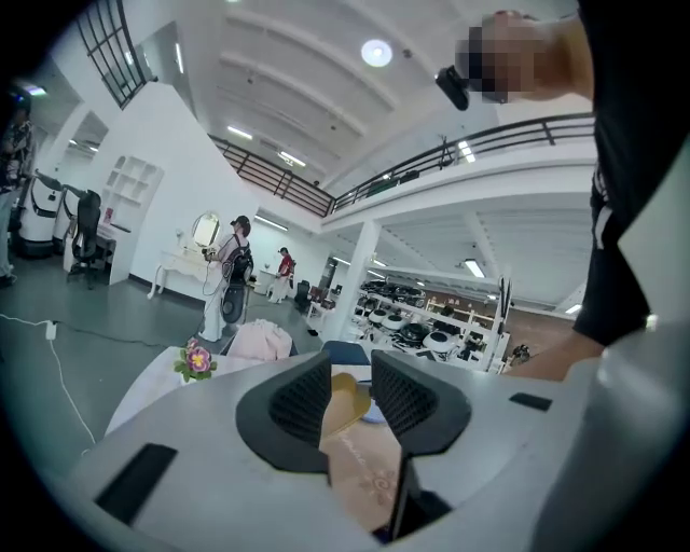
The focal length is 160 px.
1. How far from the camera would you say pixel (x=412, y=232) is?
Options: 2 ft | 4 ft | 11 ft | 6 ft
11 ft
2. How far away from the viewer does pixel (x=329, y=336) sit?
Options: 18 ft | 4 ft | 9 ft
9 ft
3. What is the depth value of pixel (x=267, y=217)?
Options: 15 ft | 9 ft
15 ft
4. how far is pixel (x=388, y=317) from pixel (x=267, y=217) in real life
Options: 15 ft | 33 ft
15 ft
